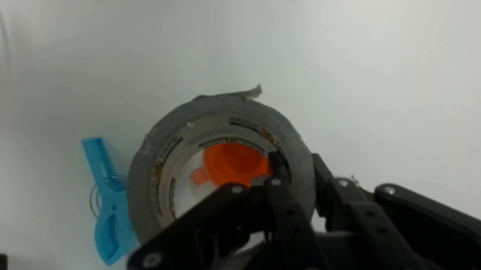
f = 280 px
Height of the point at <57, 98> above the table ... 0.0 inches
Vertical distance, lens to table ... 10.0 inches
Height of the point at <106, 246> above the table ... 0.6 inches
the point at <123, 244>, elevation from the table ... 0.7 inches
